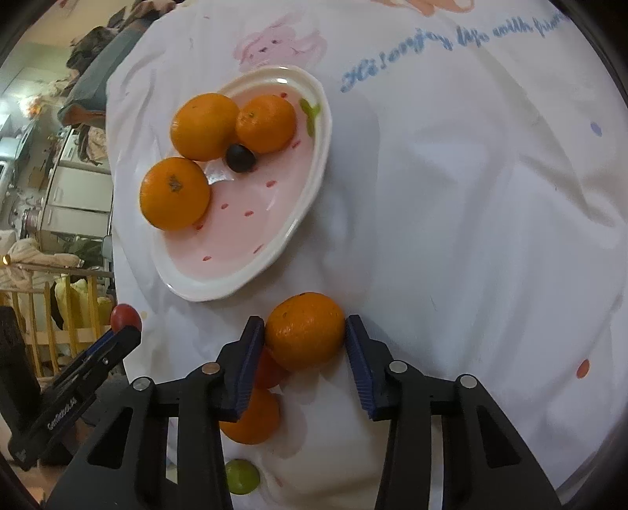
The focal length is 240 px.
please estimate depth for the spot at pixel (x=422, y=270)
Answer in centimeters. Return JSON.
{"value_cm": 10.0}
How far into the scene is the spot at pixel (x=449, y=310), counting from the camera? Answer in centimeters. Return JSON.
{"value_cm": 9.1}
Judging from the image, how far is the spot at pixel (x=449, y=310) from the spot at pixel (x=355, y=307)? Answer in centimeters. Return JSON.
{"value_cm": 4.8}
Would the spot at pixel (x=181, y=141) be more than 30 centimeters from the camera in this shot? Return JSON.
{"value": false}
